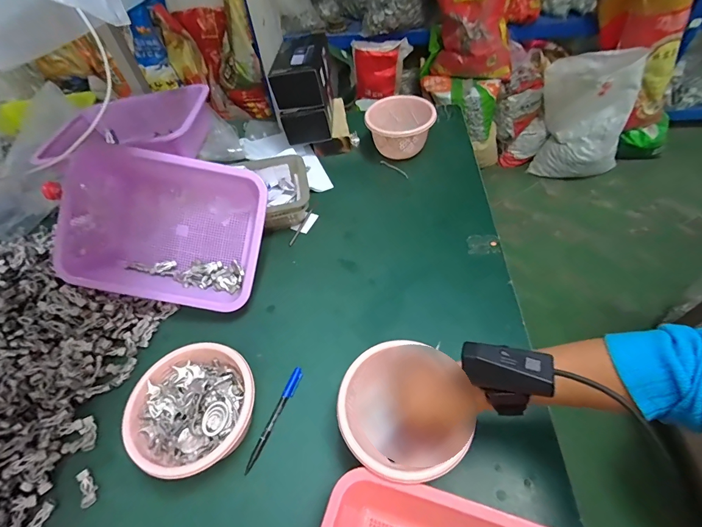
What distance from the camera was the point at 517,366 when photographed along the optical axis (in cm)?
28.3

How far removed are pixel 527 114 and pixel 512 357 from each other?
1.692 metres

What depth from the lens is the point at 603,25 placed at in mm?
1577

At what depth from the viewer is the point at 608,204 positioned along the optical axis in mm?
1691

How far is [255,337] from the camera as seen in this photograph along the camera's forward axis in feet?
1.816

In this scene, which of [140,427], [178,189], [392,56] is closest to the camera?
[140,427]

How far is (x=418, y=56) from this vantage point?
1.723m

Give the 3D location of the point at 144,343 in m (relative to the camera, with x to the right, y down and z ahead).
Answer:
(-0.326, 0.127, 0.560)

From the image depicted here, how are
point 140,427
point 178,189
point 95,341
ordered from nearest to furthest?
point 140,427 < point 95,341 < point 178,189

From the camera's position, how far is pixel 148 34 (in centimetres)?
165.6

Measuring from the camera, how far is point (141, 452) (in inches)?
15.57

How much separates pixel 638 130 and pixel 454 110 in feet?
4.876

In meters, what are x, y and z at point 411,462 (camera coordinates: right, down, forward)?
(0.062, 0.205, 0.364)

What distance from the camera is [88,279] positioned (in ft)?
1.788

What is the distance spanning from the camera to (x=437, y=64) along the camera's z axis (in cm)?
162.0

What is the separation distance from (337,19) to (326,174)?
135.2 cm

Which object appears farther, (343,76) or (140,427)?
(343,76)

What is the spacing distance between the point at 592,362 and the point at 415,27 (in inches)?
71.03

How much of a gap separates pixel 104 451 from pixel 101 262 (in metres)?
0.293

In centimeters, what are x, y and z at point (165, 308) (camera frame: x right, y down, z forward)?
(-31.0, 7.5, 59.1)

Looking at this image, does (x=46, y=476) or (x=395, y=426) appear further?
(x=46, y=476)

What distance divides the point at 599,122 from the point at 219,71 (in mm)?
1849

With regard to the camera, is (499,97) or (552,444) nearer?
(552,444)
